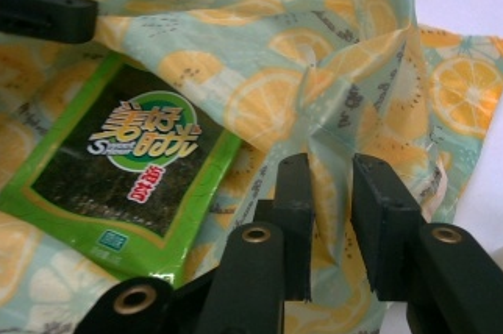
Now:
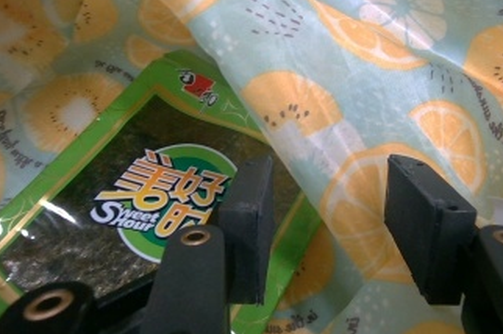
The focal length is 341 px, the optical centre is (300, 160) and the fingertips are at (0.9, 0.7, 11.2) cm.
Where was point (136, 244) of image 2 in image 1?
[121, 163]
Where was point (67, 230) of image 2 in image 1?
[74, 162]
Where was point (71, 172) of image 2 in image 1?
[70, 126]
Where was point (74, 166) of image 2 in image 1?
[72, 121]
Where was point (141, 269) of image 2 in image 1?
[126, 177]
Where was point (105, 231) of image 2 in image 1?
[99, 159]
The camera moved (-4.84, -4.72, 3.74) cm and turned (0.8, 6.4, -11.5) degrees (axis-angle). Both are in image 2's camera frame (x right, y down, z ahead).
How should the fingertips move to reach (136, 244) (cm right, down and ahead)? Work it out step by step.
Same point in image 1: (121, 163)
Lens distortion: small
With the camera's turn undone = (121, 163) rotated by (-0.8, -6.4, 11.5) degrees = (72, 126)
Parallax in y = 126 − 244 = -118 px
Pixels from centre = 126 − 160 = -34 px
Depth = (focal length × move down − pixels from centre × move ahead) ÷ parallax = (341 × (-4.72) − (-34) × 3.74) ÷ (-118) = (-1609.52 − (-127.16)) ÷ (-118) = -1482.36 ÷ (-118) = 12.6 cm
Right of the camera = (x − centre x) × depth ÷ focal length = (136 − 300) × 12.6 ÷ 341 = -6.1 cm
Down from the camera = (y − centre y) × depth ÷ focal length = (244 − 160) × 12.6 ÷ 341 = 3.1 cm
Offset = (right, down, depth) − fingertips = (-6.1, 3.1, 12.6) − (0.9, 0.7, 11.2) = (-7.0, 2.4, 1.4) cm
Between the fingers? no
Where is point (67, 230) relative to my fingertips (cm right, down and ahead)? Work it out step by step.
Same point in image 1: (74, 162)
Lens distortion: small
With the camera's turn undone = (74, 162) rotated by (-0.8, -6.4, 11.5) degrees = (19, 114)
Parallax in y = 114 − 230 = -116 px
Pixels from centre = 114 − 160 = -46 px
Depth = (focal length × move down − pixels from centre × move ahead) ÷ parallax = (341 × (-4.72) − (-46) × 3.74) ÷ (-116) = (-1609.52 − (-172.04)) ÷ (-116) = -1437.48 ÷ (-116) = 12.4 cm
Right of the camera = (x − centre x) × depth ÷ focal length = (67 − 300) × 12.4 ÷ 341 = -8.5 cm
Down from the camera = (y − centre y) × depth ÷ focal length = (230 − 160) × 12.4 ÷ 341 = 2.5 cm
Offset = (right, down, depth) − fingertips = (-8.5, 2.5, 12.4) − (0.9, 0.7, 11.2) = (-9.4, 1.8, 1.2) cm
Between the fingers? no
